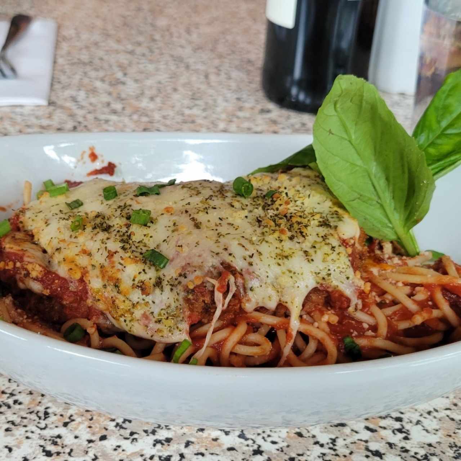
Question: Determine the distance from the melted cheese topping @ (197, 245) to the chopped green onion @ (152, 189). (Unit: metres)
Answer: Looks like 0.051 metres.

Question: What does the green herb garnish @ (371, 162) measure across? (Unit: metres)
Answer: 0.044 metres, roughly.

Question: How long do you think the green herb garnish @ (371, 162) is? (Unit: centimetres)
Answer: Somewhere around 8.6 centimetres.

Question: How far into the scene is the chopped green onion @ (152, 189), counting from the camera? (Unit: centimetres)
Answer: It's roughly 44.0 centimetres from the lens.

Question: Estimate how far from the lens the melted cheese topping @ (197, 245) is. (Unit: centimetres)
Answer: The camera is 40.2 centimetres from the melted cheese topping @ (197, 245).

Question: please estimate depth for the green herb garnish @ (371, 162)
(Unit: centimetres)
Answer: Around 42.8 centimetres.

